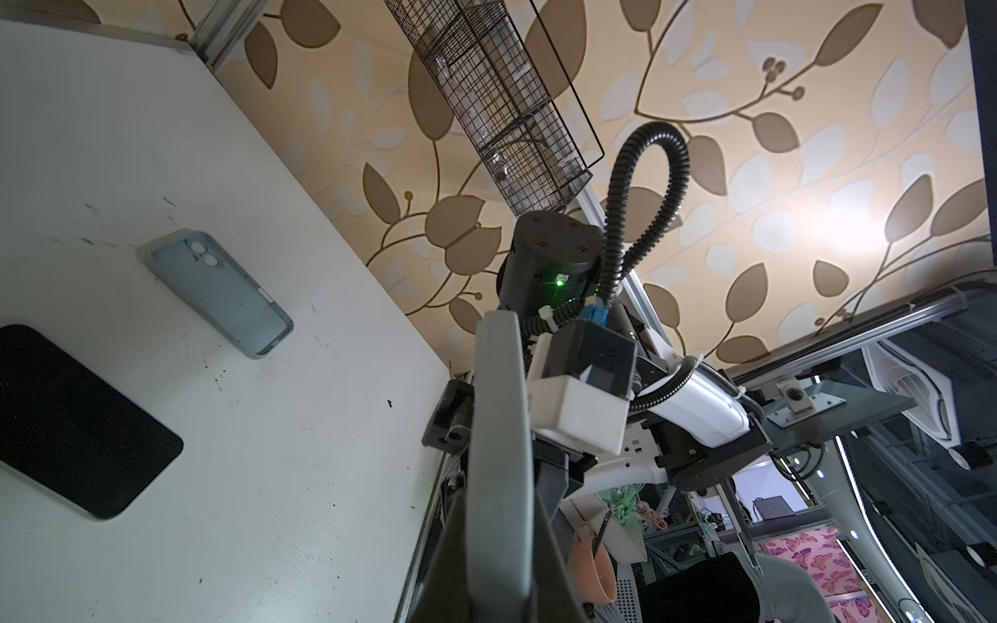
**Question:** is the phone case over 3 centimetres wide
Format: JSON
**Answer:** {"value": true}

